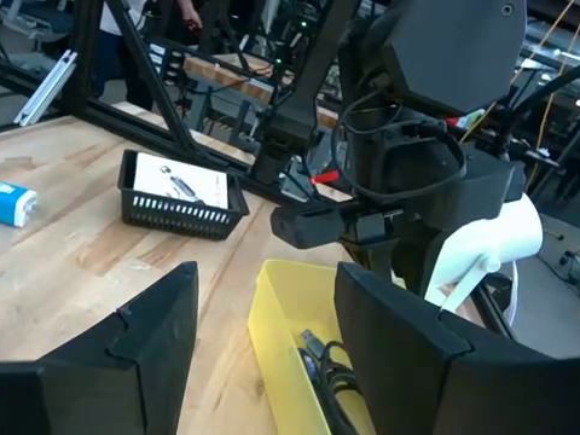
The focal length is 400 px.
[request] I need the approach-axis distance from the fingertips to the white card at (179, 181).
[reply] 37.0 cm.
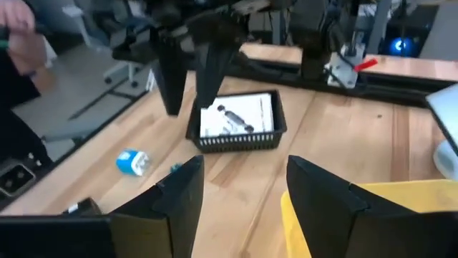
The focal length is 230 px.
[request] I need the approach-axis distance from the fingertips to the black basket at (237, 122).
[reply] 25.9 cm.
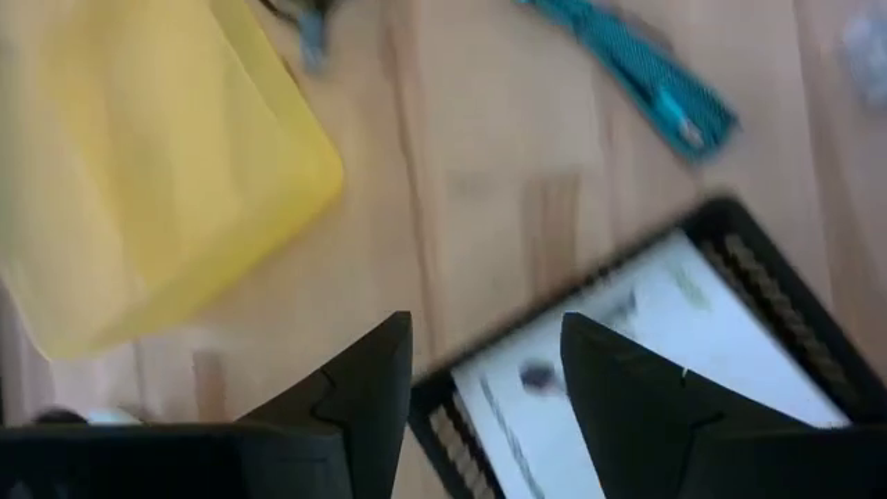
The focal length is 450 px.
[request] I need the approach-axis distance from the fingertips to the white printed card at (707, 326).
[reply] 4.7 cm.
